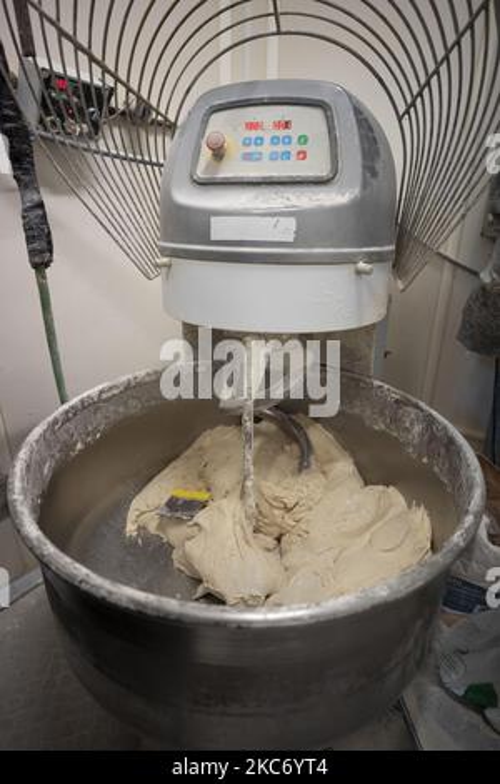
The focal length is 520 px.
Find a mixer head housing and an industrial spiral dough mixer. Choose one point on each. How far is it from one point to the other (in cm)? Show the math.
Mixer head housing: at (277, 211), depth ~ 94.1 cm
Industrial spiral dough mixer: at (250, 276), depth ~ 97.2 cm
Gap across the image ~ 12.0 cm
Depth gap = 97.2 - 94.1 = 3.1 cm
Straight-line distance = sqrt(gap across the image**2 + depth gap**2) = sqrt(12.0**2 + 3.1**2) = 12.4 cm
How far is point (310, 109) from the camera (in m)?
1.00
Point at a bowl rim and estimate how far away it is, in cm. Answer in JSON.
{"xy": [222, 611], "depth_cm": 77.6}
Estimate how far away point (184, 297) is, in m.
1.06
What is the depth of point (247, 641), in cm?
80.3
